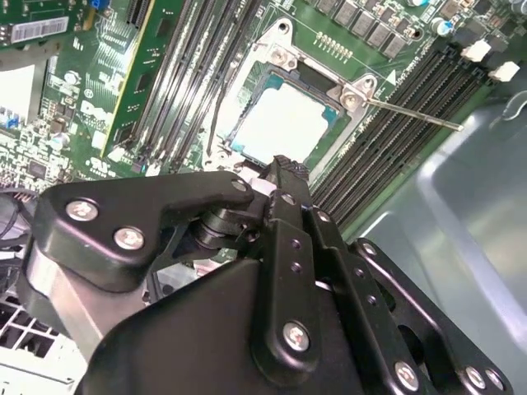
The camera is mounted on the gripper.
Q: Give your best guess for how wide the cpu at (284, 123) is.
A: 4.4 cm.
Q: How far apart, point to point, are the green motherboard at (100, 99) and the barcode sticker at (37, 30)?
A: 6.5 cm.
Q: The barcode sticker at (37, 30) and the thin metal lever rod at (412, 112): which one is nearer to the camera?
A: The barcode sticker.
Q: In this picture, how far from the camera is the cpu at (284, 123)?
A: 19.1 cm.
